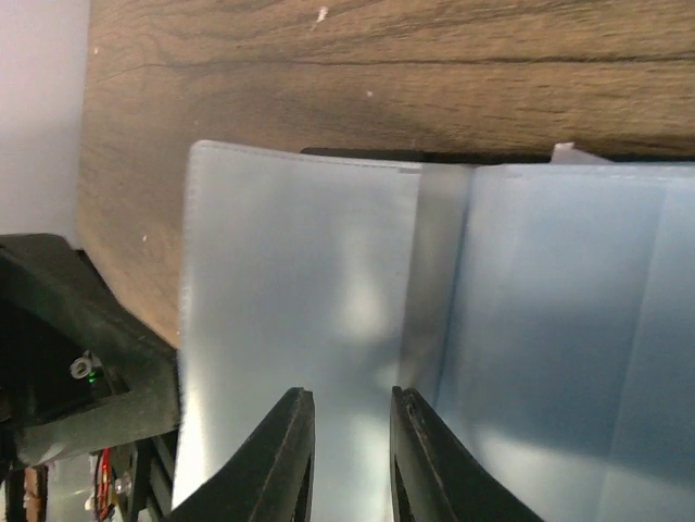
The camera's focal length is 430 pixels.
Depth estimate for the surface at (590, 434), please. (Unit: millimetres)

Its depth is about 66 mm.

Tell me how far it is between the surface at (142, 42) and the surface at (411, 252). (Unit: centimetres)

That's roughly 31.1 cm.

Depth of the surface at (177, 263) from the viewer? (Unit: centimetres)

Somewhere near 24.9 cm.

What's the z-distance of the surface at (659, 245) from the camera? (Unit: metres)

Somewhere near 0.063 m.

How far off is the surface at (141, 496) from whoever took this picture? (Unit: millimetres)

Looks like 284 mm.

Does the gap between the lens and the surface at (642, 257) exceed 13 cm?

no

